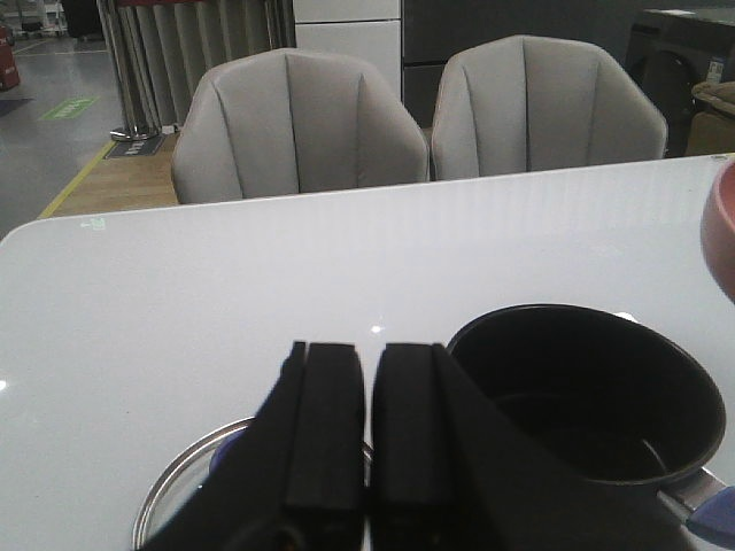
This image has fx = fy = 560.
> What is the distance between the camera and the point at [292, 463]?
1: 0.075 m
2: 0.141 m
1
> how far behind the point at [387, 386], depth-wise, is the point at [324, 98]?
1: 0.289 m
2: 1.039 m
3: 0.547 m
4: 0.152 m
2
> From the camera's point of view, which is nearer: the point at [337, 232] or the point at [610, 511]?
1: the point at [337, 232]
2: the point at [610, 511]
2
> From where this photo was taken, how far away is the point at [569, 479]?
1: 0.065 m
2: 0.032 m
1
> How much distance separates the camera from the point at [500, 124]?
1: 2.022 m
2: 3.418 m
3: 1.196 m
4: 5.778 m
3
